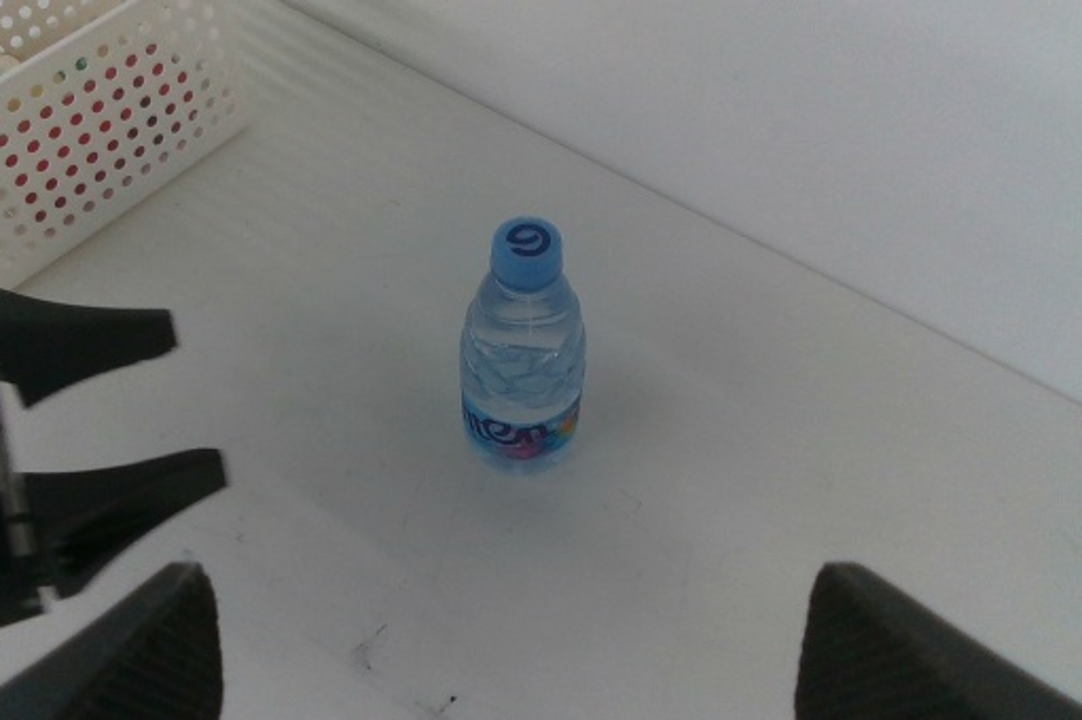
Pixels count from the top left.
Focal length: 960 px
Question: Would a 100 millimetres slot accommodate the bottle at column 524, row 342 widthwise?
Answer: yep

Question: Camera distance of the bottle at column 524, row 342? Use millimetres. No need to be exact. Tell me briefly.
Answer: It's roughly 453 millimetres from the lens.

